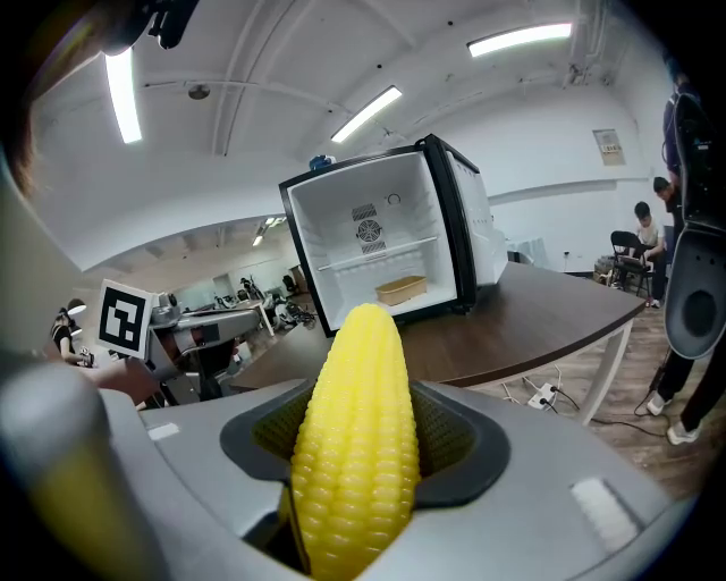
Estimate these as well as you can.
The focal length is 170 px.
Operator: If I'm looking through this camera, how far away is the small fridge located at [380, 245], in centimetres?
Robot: About 65.0 centimetres.
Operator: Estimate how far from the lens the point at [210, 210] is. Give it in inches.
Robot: About 70.6 inches.
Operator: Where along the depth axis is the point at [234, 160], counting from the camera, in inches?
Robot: About 75.3 inches.
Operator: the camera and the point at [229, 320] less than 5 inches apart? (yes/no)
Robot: No.
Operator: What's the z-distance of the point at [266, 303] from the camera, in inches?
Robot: About 145.0 inches.
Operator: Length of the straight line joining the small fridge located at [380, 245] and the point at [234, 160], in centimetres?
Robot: About 305.4 centimetres.
